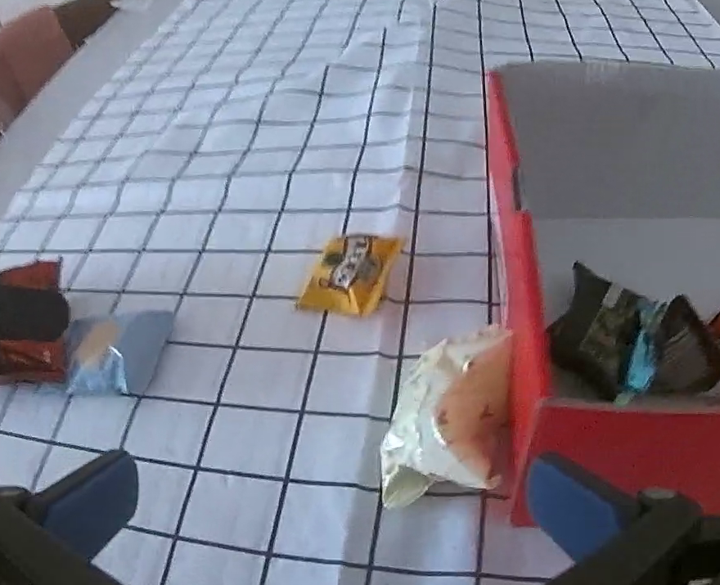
viewer distance to the surface at <272, 15> (centimetres) ... 67.8
the surface at <47, 248> distance from viewpoint (centimetres) ... 43.1
depth reading for the surface at <598, 510> (centimetres) ... 9.3
the surface at <130, 216> depth (from camera) (centimetres) ... 44.0
the surface at <130, 216> distance from the surface at <700, 453> (centimetres) ... 40.6
deeper object, the surface at <700, 453> vs the surface at <285, 403> ... surface at <285, 403>
distance from camera to the surface at <367, 64> (centimetres) ... 53.6
